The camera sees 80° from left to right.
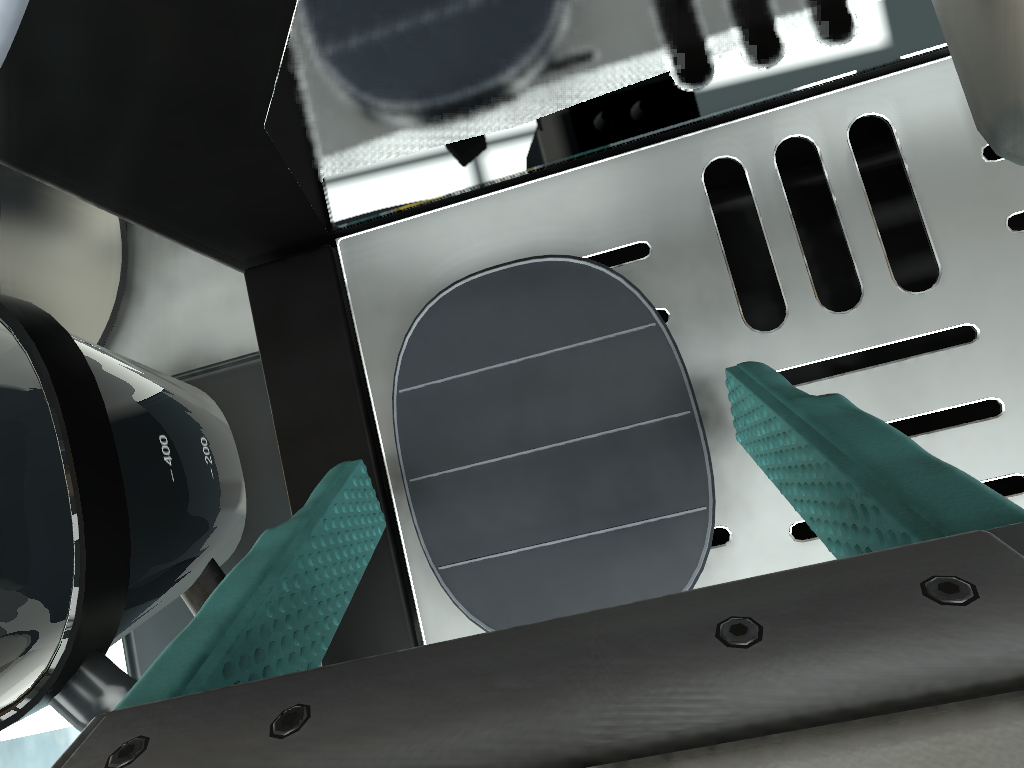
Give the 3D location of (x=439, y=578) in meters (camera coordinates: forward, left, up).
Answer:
(0.199, 0.024, -0.064)

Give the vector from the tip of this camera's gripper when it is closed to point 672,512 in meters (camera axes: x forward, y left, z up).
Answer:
(0.006, -0.040, -0.020)

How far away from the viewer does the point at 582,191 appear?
0.694ft

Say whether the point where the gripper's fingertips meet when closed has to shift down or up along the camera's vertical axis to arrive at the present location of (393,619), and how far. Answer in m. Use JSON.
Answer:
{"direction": "down", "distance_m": 0.060}

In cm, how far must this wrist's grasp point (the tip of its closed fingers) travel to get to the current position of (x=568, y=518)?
2.6

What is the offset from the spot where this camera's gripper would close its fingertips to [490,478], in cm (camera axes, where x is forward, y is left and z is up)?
(1.5, 1.8, -1.1)

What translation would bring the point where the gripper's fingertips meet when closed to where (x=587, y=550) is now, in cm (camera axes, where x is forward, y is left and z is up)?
(0.9, -1.3, -3.3)

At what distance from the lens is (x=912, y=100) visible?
19.9 cm

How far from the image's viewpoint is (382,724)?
64mm

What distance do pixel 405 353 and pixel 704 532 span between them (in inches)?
4.45

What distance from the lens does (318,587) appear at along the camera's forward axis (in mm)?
142

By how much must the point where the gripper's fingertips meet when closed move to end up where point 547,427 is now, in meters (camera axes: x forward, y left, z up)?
(0.014, -0.001, 0.006)

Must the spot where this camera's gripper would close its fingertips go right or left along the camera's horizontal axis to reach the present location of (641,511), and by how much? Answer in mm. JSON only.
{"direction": "right", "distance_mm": 30}

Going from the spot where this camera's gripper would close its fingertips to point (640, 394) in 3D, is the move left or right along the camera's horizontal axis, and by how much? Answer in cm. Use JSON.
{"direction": "right", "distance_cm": 3.1}

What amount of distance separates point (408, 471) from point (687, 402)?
0.308 feet

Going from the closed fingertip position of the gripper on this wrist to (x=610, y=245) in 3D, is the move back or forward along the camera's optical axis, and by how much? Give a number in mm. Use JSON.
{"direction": "forward", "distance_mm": 24}

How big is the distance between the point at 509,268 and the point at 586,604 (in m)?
0.11

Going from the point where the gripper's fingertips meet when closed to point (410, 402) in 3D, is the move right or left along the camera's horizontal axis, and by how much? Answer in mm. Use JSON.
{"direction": "left", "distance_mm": 45}

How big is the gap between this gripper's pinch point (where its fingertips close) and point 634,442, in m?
0.03

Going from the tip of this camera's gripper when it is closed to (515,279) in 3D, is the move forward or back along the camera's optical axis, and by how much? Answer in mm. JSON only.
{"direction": "forward", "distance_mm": 19}
